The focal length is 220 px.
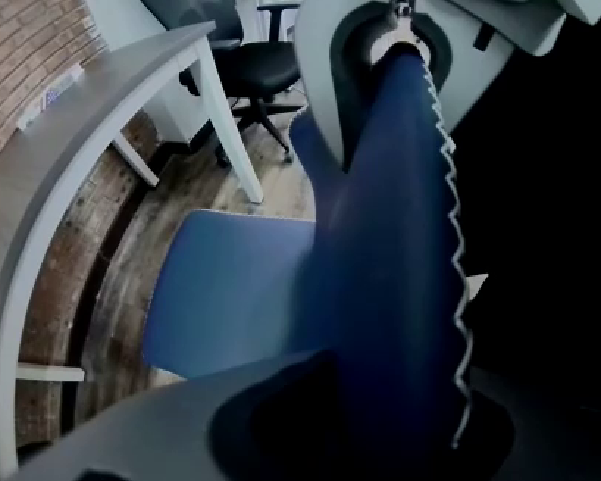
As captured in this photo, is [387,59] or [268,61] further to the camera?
[268,61]

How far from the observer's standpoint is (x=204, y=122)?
4.176 feet

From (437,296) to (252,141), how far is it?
1383mm

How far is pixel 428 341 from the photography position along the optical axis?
2.28 inches

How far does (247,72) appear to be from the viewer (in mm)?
806

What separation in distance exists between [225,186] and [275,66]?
612 millimetres

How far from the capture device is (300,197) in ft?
3.451

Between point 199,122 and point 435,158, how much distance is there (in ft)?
4.905

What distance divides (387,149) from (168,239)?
47.06 inches

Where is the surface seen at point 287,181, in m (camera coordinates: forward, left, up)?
(1.104, 0.071, 0.292)

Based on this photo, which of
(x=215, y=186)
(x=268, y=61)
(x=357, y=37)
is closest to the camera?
(x=357, y=37)

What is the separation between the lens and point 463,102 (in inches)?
2.92

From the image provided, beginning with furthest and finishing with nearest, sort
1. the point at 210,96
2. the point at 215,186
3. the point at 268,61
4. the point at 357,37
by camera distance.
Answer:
1. the point at 215,186
2. the point at 268,61
3. the point at 210,96
4. the point at 357,37

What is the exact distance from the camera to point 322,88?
100mm

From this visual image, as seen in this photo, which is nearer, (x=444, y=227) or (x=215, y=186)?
(x=444, y=227)

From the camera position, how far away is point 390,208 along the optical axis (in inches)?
3.39

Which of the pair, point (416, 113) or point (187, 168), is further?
point (187, 168)

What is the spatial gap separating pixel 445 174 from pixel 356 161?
0.053 m

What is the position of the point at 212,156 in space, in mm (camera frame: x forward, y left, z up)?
(1258, 523, 479)

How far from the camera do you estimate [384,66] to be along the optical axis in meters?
0.092

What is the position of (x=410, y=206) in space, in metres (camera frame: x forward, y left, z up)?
(0.075, -0.041, 0.013)

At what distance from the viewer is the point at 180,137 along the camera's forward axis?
3.911 feet
